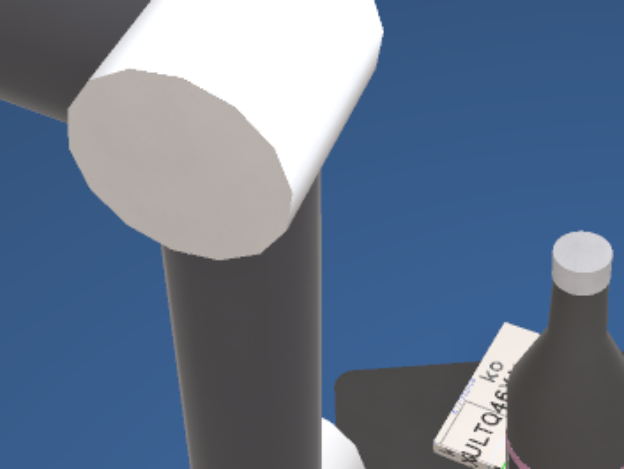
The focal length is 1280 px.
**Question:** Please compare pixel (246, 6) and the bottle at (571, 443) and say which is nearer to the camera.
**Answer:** Pixel (246, 6).

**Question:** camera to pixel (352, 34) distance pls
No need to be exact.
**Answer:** It's 470 mm away.

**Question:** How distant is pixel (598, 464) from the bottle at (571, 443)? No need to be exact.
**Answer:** roughly 26 mm

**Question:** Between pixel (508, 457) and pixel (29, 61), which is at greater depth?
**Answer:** Pixel (508, 457), I'd say.

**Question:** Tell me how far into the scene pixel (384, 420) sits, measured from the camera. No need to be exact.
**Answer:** About 976 mm from the camera.

